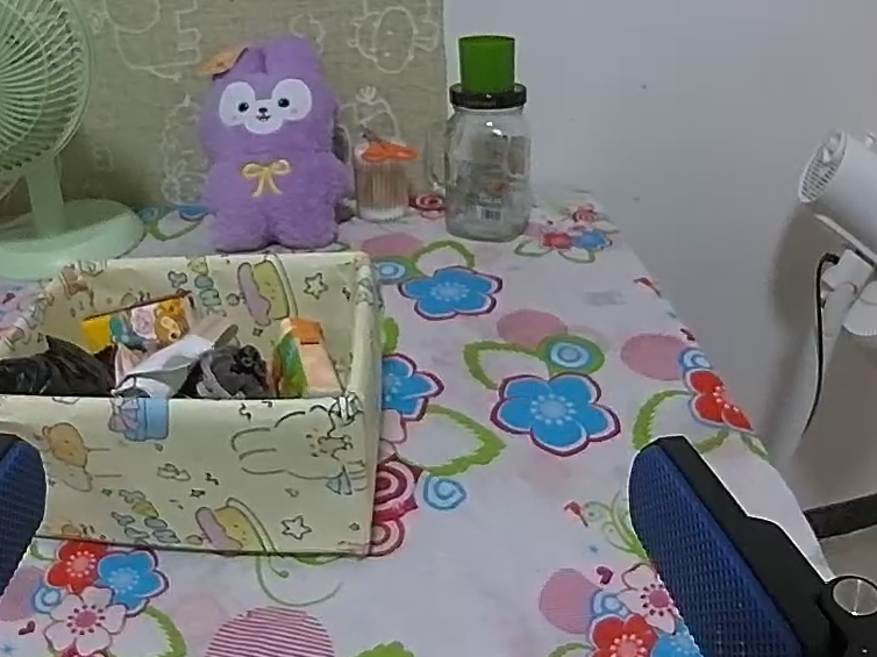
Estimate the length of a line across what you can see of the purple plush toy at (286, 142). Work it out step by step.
Physical size ~ 12.7 cm
Opposite edges: (203, 147), (332, 140)
Apparent size = sqrt((332 - 203)**2 + (147 - 140)**2) = 129 px
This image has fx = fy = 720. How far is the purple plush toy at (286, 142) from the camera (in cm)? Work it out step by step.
Distance = focal length * physical size / apparent size = 720 * 12.7 / 129 = 70.9 cm
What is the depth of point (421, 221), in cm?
72.0
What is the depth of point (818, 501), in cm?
99.5
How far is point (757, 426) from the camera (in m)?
0.916
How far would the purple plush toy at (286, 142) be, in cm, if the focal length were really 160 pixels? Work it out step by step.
Distance = focal length * physical size / apparent size = 160 * 12.7 / 129 = 15.8 cm
